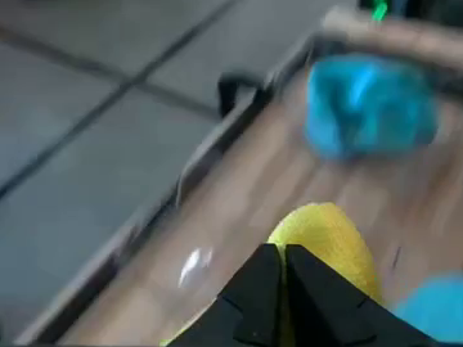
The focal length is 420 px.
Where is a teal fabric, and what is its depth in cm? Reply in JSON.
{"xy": [373, 112], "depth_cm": 55.5}
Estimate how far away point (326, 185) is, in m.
0.596
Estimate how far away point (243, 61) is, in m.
2.383
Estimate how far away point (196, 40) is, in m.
2.576
